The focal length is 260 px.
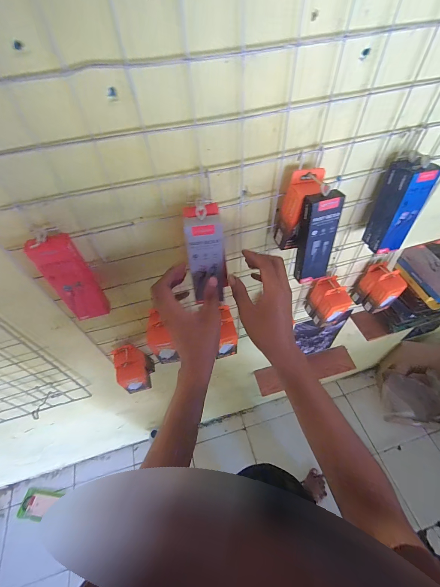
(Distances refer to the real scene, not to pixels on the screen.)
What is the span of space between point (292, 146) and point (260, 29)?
13.1 centimetres

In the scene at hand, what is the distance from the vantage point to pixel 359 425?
4.525 feet

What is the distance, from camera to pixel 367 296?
2.174ft

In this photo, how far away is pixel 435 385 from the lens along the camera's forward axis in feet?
4.703

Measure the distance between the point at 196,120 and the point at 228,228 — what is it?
16.9 cm

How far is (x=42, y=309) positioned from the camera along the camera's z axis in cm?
50.4

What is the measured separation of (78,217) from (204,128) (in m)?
0.204

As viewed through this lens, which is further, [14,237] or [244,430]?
[244,430]

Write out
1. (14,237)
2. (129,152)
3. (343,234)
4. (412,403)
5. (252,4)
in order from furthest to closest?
(412,403), (343,234), (14,237), (129,152), (252,4)

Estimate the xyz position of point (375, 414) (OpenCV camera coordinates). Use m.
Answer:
(0.830, 0.645, 1.371)

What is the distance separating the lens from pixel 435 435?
1.236 m

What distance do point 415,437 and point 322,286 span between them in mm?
1214

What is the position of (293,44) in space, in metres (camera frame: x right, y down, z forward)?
(0.076, -0.256, 0.265)

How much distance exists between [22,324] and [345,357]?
1.059 metres

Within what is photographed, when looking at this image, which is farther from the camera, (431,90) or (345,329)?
(345,329)

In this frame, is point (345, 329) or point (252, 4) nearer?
point (252, 4)

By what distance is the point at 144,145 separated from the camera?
303 millimetres

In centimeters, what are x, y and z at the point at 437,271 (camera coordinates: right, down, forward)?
(49.5, -5.0, 58.7)

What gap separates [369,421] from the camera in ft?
4.491

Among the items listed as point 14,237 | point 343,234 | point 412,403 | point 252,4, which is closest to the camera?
point 252,4

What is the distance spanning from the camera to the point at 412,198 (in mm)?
406

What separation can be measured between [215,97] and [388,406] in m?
1.606

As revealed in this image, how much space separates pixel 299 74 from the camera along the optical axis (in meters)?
0.302
